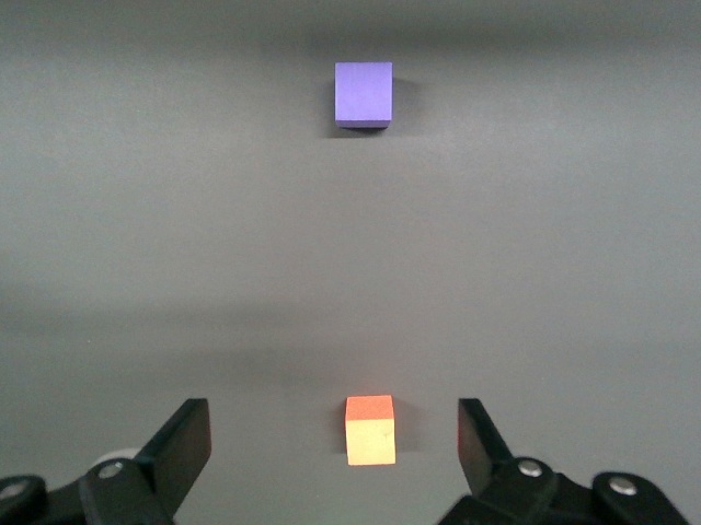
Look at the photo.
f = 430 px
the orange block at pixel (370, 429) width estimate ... 0.061 metres
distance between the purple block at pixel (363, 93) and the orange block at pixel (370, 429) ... 0.394 metres
